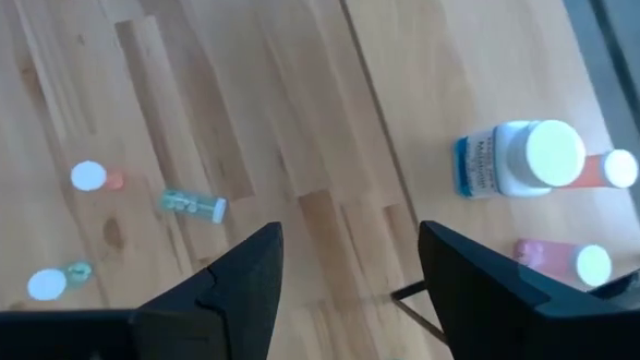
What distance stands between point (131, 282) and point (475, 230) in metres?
0.342

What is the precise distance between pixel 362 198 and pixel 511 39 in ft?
0.721

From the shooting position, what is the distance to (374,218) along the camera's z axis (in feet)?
1.382

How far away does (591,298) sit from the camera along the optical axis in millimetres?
62

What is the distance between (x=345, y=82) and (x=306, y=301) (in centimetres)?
26.1

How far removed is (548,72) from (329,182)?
240mm

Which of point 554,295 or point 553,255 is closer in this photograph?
point 554,295

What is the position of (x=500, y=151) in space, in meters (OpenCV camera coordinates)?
(0.115, -0.018, 0.221)

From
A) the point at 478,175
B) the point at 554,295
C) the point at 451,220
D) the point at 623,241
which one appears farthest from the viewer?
the point at 623,241

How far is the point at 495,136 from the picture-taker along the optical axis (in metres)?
0.229

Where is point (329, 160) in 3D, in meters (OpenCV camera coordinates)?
(0.012, -0.023, 0.416)

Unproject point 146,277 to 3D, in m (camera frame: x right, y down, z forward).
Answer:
(-0.184, 0.103, 0.375)

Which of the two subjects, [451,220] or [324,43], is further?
[324,43]

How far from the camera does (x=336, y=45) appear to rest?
16.79 inches

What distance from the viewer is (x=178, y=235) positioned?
0.383 metres

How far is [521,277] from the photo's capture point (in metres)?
0.070

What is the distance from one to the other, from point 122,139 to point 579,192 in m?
0.447

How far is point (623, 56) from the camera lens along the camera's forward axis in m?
1.527

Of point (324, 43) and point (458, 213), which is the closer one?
point (458, 213)

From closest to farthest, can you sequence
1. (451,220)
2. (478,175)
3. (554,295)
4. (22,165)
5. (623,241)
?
(554,295) < (478,175) < (451,220) < (623,241) < (22,165)

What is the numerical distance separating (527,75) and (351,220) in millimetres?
230

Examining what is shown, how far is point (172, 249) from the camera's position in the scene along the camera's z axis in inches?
15.00

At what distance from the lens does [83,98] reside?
0.376 metres
